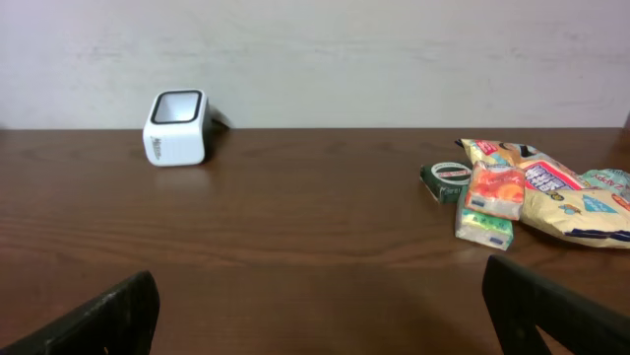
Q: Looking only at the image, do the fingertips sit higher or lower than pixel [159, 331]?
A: Higher.
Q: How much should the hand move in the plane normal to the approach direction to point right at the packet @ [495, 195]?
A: Right 19 cm / down 8 cm.
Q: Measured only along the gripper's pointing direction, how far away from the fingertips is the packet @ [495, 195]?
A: Roughly 22 cm.
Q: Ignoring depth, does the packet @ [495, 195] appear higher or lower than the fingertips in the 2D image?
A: Higher.
